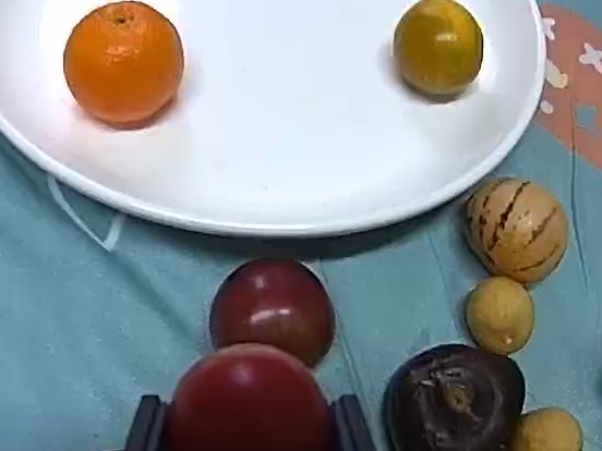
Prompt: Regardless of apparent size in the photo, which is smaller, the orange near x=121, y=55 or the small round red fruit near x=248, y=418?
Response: the small round red fruit

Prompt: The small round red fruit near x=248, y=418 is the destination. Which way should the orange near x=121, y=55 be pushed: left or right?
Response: right

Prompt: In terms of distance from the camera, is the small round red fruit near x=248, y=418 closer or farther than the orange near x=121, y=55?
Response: closer

